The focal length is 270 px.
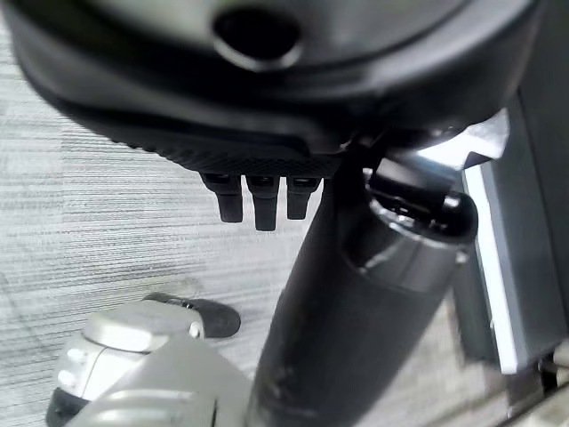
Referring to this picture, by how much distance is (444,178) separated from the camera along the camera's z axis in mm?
59

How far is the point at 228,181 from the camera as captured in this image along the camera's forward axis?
0.374 ft

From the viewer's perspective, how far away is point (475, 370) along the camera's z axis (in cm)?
82.8

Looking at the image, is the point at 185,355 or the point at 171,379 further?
the point at 185,355

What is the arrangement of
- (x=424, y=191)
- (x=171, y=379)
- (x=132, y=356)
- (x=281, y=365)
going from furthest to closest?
(x=132, y=356) → (x=171, y=379) → (x=281, y=365) → (x=424, y=191)

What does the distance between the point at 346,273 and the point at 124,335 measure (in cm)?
24.6

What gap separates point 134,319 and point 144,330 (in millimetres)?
22

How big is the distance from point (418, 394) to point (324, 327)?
2.835ft

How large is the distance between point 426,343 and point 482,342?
137mm

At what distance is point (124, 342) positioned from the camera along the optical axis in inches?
9.10

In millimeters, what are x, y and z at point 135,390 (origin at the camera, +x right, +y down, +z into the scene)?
(-92, 94, 154)

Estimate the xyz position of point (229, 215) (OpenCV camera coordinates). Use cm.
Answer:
(-4.2, -0.5, 16.9)

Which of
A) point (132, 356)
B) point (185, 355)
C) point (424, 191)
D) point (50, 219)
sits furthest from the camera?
point (50, 219)

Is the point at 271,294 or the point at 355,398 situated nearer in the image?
the point at 355,398

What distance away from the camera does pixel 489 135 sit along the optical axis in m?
0.057

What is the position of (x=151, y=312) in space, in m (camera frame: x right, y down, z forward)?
(-0.151, 0.091, 0.280)

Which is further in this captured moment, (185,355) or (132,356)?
(132,356)

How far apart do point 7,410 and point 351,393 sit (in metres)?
0.682

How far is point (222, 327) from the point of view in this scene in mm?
569

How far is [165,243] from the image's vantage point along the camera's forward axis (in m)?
0.569

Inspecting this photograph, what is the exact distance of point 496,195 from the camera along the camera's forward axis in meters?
0.734

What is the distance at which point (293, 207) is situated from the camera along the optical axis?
158 millimetres

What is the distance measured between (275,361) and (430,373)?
866mm
